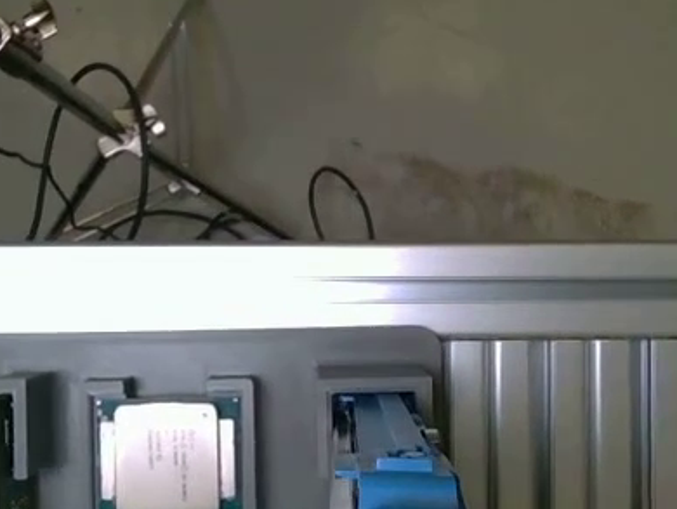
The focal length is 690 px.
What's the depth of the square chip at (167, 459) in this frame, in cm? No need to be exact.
24 centimetres
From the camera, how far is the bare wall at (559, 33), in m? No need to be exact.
1.16 metres
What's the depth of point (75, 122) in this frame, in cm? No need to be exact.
112 centimetres
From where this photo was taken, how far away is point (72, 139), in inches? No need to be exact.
44 inches
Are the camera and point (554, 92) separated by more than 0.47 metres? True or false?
true
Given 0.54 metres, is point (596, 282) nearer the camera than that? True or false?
true
